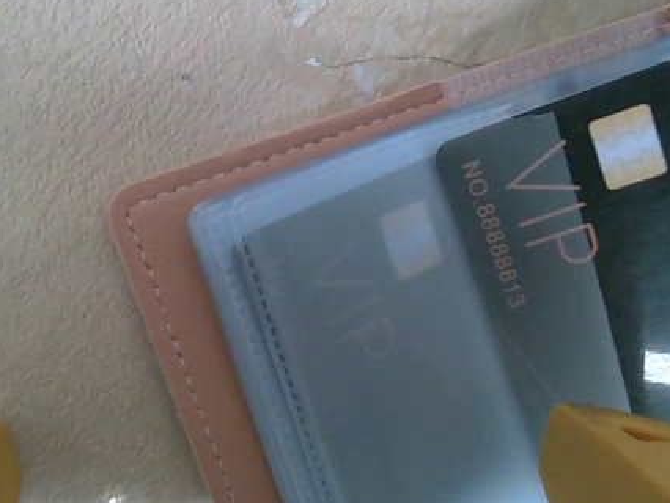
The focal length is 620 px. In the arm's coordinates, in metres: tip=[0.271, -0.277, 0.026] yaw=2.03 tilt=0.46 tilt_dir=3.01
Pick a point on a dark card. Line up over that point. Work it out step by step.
Dark card: pixel (658, 264)
Spot straight below the gripper: (266, 430)
Gap right in the image ≈ 0.066 m
Gap up in the image ≈ 0.025 m
Image right, in the arm's axes = (cos(yaw), sin(yaw)) = (cos(2.03), sin(2.03)) = (-0.443, 0.896)
Image up, in the arm's axes = (-sin(yaw), cos(yaw)) = (-0.896, -0.443)
Move = gap right · image right + gap up · image up = 0.066 · (-0.443, 0.896) + 0.025 · (-0.896, -0.443) = (-0.052, 0.048) m
New position = tip + move = (0.271, -0.277) + (-0.052, 0.048) = (0.219, -0.229) m
Distance to move = √((-0.052)² + 0.048²) = 0.071 m
Lined up to begin with (within 0.02 m)? 0.071 ≥ 0.02, so no
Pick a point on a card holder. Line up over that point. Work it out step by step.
Card holder: pixel (162, 312)
Spot straight below the gripper: (266, 430)
Gap right in the image ≈ -0.015 m
Gap up in the image ≈ 0.019 m
Image right, in the arm's axes = (cos(yaw), sin(yaw)) = (cos(2.03), sin(2.03)) = (-0.443, 0.896)
Image up, in the arm's axes = (-sin(yaw), cos(yaw)) = (-0.896, -0.443)
Move = gap right · image right + gap up · image up = -0.015 · (-0.443, 0.896) + 0.019 · (-0.896, -0.443) = (-0.010, -0.022) m
New position = tip + move = (0.271, -0.277) + (-0.010, -0.022) = (0.261, -0.299) m
Distance to move = √((-0.010)² + (-0.022)²) = 0.024 m
Lined up to begin with (within 0.02 m)? 0.024 ≥ 0.02, so no
